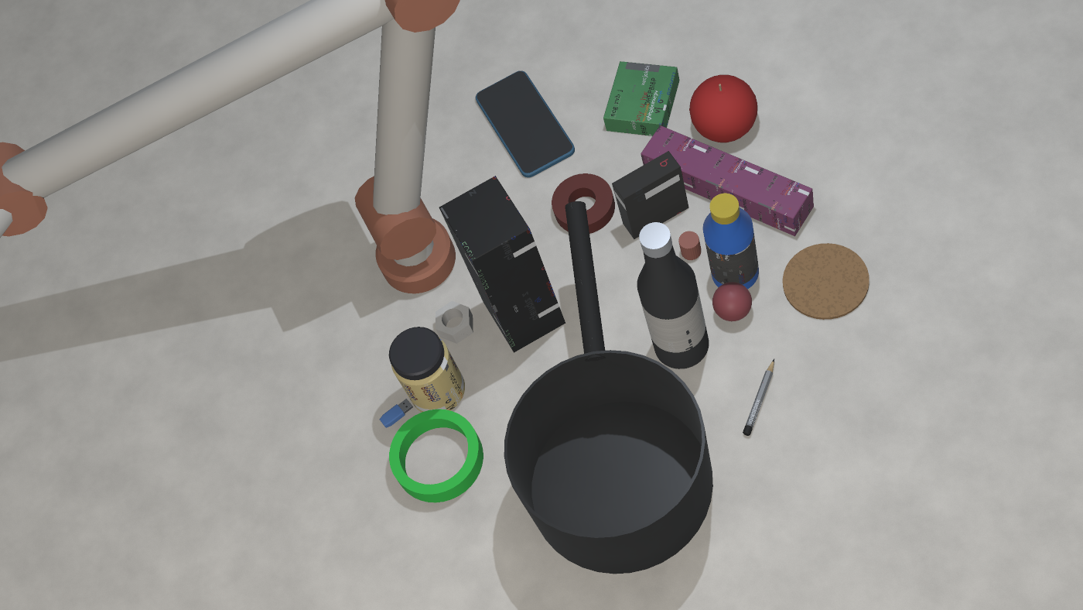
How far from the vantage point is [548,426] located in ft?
5.350

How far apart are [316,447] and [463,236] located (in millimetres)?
321

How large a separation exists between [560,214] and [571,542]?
42.5 cm

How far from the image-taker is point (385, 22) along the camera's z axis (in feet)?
4.755

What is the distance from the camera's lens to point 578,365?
1576mm

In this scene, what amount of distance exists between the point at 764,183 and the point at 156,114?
65.7 cm

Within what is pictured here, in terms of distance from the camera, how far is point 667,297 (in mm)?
1535

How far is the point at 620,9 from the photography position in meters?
1.915

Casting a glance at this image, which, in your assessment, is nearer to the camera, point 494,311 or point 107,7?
point 494,311

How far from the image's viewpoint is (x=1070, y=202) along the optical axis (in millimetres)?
1669

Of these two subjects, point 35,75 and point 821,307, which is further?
point 35,75

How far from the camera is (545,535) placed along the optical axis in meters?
1.550

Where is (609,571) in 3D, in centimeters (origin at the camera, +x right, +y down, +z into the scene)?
(6.9, 27.0, 156.3)

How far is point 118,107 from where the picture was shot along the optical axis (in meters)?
1.541

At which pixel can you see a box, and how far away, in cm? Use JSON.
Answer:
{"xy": [503, 262], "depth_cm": 156.5}

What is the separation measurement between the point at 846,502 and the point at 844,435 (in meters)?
0.074

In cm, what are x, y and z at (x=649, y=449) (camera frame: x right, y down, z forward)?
(11.4, 15.2, 162.1)

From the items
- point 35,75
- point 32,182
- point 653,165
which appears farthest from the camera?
point 35,75
